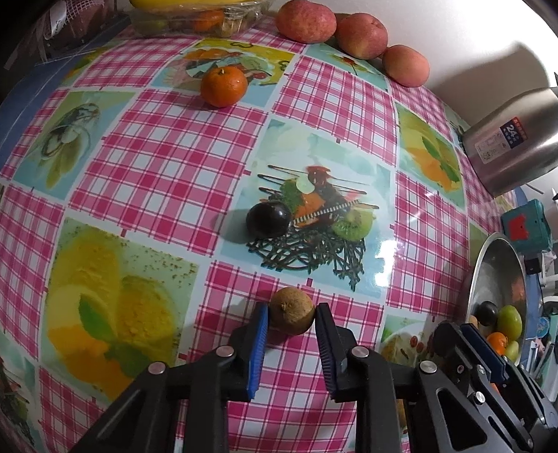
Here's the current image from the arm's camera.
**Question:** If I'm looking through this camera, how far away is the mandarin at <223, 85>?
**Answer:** Roughly 141 millimeters.

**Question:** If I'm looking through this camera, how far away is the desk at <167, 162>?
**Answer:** Roughly 141 millimeters.

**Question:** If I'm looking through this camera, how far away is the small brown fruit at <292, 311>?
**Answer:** Roughly 110 millimeters.

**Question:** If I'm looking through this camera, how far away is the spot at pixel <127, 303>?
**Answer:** Roughly 109 millimeters.

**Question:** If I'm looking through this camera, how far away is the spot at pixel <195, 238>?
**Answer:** Roughly 131 millimeters.

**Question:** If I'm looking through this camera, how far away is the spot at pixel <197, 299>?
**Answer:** Roughly 121 millimeters.

